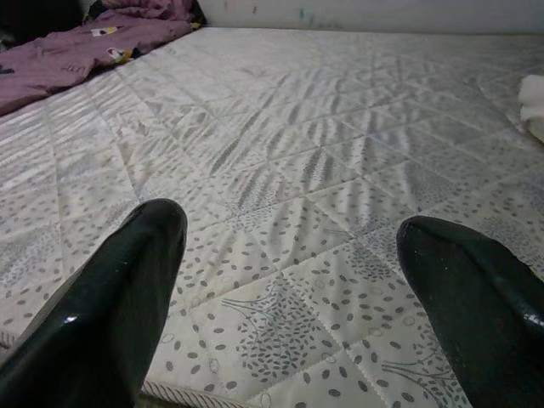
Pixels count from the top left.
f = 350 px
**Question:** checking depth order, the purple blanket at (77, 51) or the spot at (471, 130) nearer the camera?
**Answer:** spot at (471, 130)

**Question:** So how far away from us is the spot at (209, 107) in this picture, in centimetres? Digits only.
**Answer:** 70.9

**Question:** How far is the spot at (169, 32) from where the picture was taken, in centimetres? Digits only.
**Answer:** 120.0

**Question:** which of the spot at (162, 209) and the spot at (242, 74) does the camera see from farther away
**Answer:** spot at (242, 74)

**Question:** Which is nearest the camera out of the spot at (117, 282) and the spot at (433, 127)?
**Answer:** spot at (117, 282)

